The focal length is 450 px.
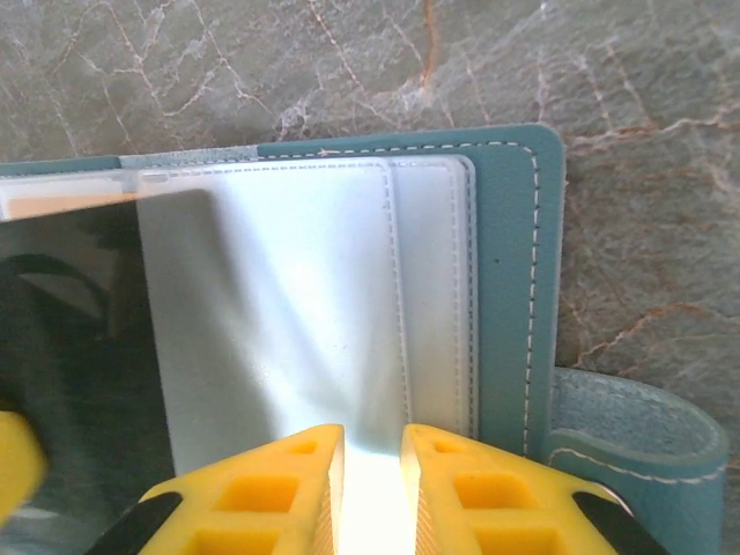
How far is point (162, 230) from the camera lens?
0.306 feet

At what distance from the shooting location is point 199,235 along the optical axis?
0.303 feet

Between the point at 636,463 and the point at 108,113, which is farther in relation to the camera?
the point at 108,113

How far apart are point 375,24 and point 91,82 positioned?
0.261 feet

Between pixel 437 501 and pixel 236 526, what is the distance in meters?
0.027

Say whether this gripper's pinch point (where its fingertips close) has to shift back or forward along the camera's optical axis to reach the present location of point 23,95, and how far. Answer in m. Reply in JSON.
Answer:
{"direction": "forward", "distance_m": 0.033}

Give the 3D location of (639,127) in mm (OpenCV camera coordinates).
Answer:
(39, -22, 66)

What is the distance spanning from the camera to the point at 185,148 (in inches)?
4.15

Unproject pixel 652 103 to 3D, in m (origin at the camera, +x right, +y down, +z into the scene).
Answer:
(0.040, -0.025, 0.065)

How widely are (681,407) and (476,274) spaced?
0.038 meters

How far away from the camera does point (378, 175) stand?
7.5cm

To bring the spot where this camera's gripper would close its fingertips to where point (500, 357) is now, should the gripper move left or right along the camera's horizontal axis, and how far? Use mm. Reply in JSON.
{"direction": "right", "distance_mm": 21}

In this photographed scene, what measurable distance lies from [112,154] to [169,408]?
2.64 inches

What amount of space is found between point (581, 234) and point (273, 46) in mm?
68

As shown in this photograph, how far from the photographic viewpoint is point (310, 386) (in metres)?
0.094

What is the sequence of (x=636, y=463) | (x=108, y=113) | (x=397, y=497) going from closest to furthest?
(x=636, y=463) → (x=397, y=497) → (x=108, y=113)

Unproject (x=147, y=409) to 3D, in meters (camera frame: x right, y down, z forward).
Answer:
(-0.051, 0.031, 0.101)

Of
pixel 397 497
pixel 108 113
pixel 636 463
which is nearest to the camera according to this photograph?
pixel 636 463

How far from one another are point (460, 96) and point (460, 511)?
64mm

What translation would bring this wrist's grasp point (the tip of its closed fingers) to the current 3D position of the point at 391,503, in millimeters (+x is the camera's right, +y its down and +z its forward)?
(3, 13, 1)

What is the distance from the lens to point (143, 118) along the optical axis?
0.109 m

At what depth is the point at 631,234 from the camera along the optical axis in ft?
0.231

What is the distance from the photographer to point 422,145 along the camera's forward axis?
0.076m

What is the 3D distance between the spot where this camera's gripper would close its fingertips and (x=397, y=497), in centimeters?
1.2

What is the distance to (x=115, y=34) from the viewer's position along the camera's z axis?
106 mm
